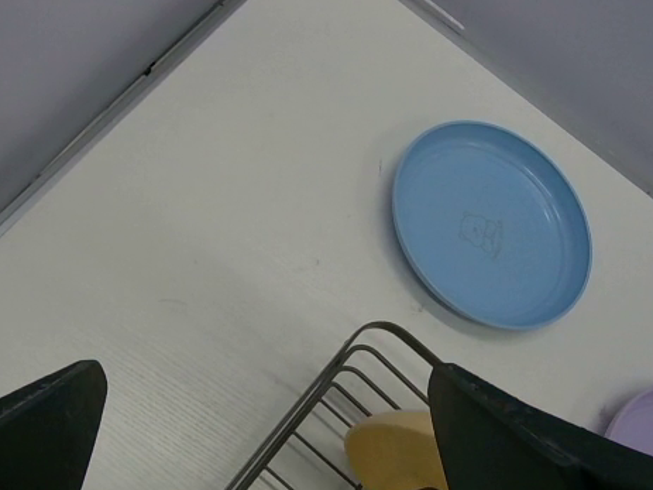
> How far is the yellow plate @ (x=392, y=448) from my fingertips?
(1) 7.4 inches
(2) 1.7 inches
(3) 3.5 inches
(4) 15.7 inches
1
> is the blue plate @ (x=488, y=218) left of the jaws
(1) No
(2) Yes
1
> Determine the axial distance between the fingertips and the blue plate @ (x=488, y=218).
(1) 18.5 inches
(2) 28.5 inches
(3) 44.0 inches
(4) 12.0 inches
4
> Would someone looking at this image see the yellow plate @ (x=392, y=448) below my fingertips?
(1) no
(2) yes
2
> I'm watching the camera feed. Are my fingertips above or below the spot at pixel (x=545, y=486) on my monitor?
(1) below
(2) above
2
